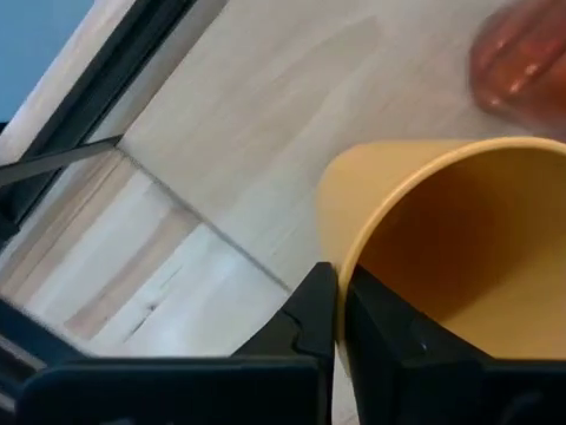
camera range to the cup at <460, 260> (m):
0.153
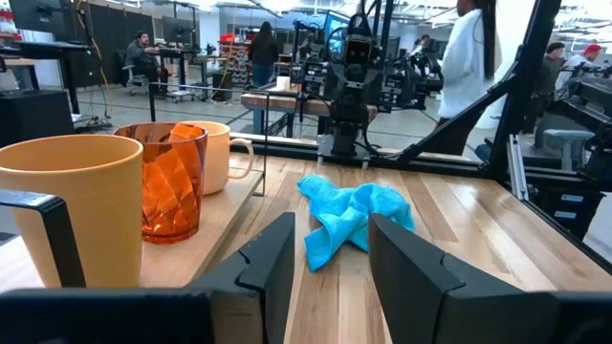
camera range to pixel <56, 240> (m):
0.126
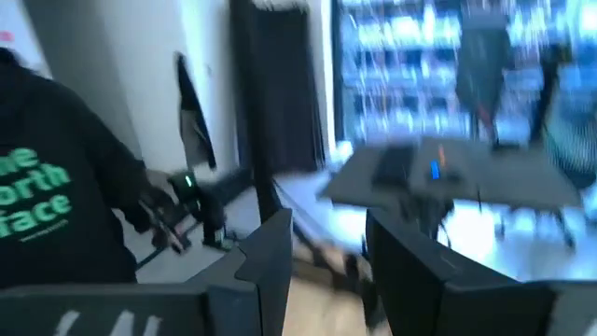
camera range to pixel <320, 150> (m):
3.759
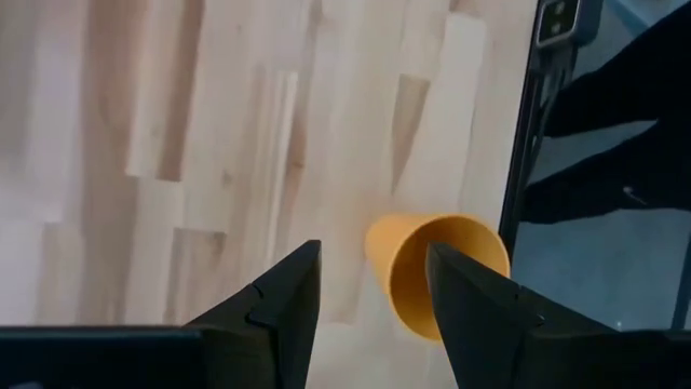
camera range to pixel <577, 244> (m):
1.288
